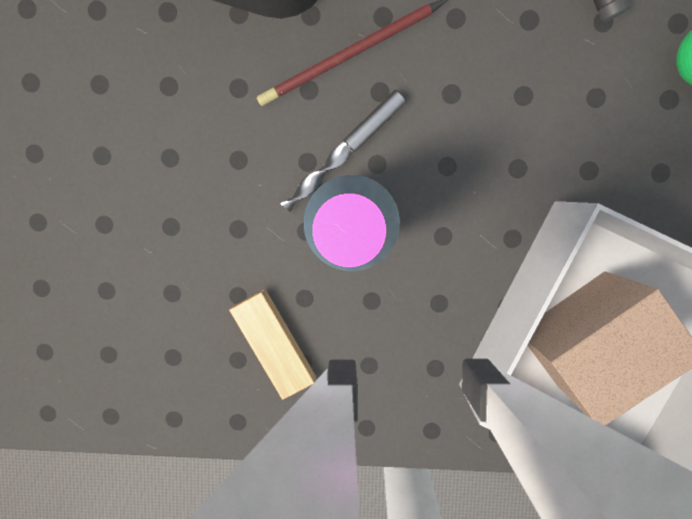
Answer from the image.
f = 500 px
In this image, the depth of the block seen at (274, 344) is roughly 353 mm.
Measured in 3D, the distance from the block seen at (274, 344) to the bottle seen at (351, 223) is 175 mm.
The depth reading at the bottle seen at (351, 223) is 203 mm.
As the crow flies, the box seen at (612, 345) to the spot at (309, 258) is 200 mm.
